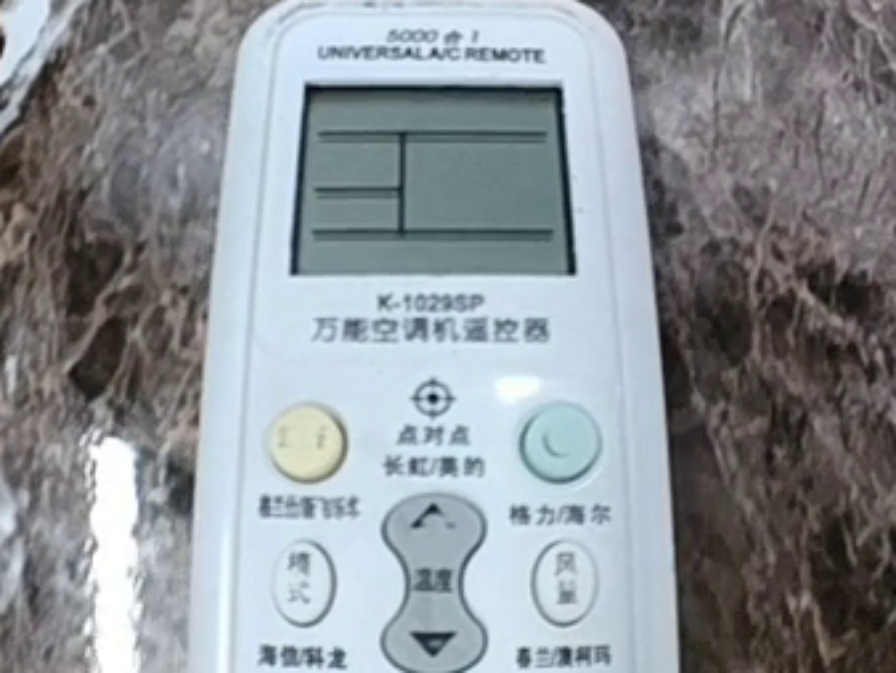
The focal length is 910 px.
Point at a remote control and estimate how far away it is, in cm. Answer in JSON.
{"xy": [433, 653], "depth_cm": 8.3}
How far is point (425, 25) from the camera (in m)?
0.110
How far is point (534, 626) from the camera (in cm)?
8.4
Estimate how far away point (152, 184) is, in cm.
12.4
